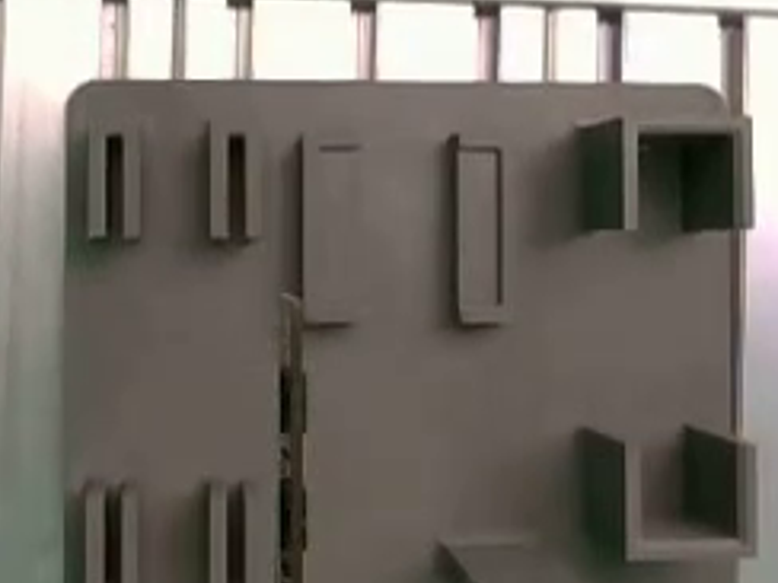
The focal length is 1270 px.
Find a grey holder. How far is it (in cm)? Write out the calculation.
Pixel: (505, 256)
Endpoints: (68, 444), (747, 444)
Size in the image = 747 - 68 = 679 px
Real size ≈ 19.9 cm
Depth = focal length · real size / size in the image = 1270 · 19.9 / 679 = 37.2 cm
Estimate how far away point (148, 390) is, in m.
0.390
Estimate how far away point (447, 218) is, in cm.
39.2
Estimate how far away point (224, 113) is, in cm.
39.1
